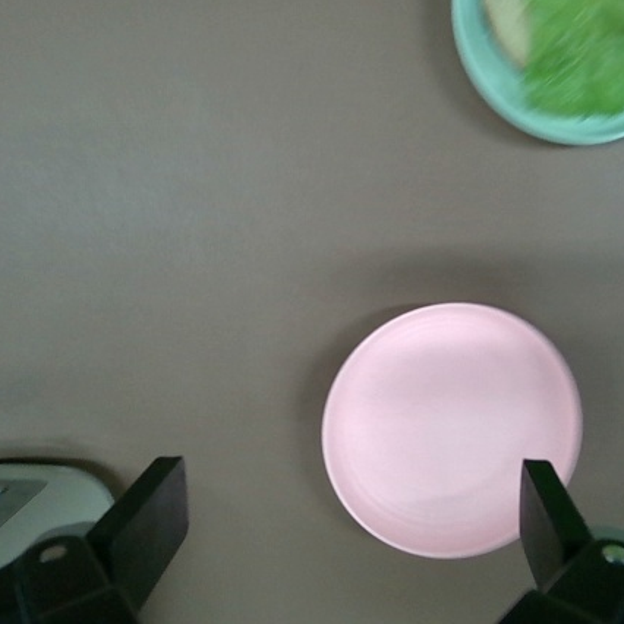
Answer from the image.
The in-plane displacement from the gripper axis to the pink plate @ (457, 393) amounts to 6.5 cm right and 5.3 cm down.
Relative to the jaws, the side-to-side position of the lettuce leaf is 16.5 cm right.
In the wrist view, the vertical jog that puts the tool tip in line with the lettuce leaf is 23.4 cm up.
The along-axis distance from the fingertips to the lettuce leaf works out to 27.0 cm.
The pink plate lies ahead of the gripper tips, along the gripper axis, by 28.1 cm.
